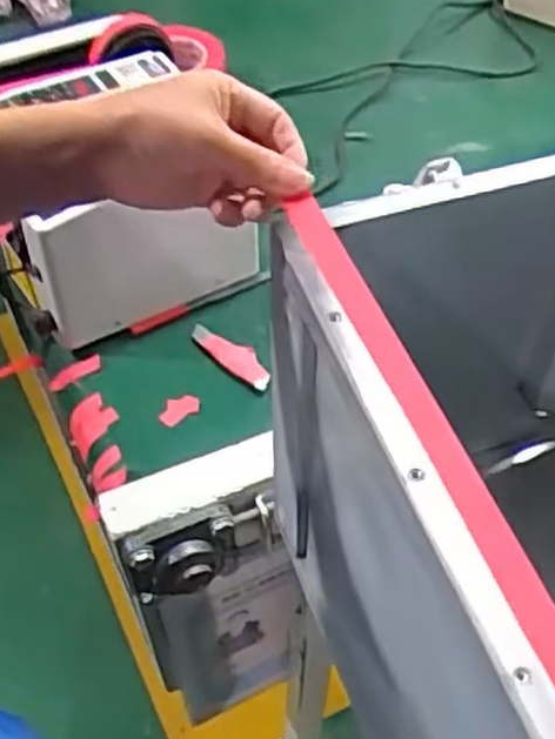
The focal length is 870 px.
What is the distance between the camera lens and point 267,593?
84.4 centimetres

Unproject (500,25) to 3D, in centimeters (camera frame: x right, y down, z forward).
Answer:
(29.5, -44.9, 118.7)

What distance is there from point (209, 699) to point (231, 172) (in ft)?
2.245

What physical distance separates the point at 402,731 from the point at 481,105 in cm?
82.5

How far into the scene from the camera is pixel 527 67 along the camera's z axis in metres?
1.100

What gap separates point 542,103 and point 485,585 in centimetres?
92.5

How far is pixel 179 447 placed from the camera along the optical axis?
0.741 m

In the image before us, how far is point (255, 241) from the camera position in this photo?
32.72 inches

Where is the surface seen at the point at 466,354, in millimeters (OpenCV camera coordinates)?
(144, -11, 658)

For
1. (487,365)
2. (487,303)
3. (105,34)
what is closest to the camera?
(487,303)

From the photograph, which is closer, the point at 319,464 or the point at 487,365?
the point at 319,464

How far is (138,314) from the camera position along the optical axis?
2.649ft

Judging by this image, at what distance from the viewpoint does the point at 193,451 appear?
73.3 centimetres

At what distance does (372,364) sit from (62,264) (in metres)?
0.417

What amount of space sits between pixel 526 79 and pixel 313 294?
79.5cm

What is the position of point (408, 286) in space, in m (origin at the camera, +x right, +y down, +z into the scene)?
(0.085, -0.053, 0.564)

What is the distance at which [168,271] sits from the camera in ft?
2.597

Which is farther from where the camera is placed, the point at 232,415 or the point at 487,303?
the point at 232,415

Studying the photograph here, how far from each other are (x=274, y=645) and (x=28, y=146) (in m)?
0.641

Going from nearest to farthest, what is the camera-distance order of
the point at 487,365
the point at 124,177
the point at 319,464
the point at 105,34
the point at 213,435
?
1. the point at 124,177
2. the point at 319,464
3. the point at 487,365
4. the point at 213,435
5. the point at 105,34

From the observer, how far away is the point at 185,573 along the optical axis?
2.288 ft

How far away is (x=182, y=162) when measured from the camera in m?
0.423

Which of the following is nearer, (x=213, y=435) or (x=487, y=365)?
(x=487, y=365)
